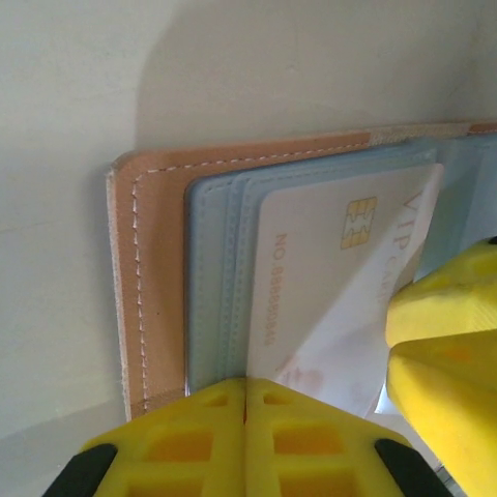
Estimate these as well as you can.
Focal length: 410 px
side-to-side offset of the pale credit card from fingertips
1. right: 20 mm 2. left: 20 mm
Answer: 1.
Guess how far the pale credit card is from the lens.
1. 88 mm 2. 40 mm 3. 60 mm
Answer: 1.
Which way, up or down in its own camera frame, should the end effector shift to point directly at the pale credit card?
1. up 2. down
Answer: 1.
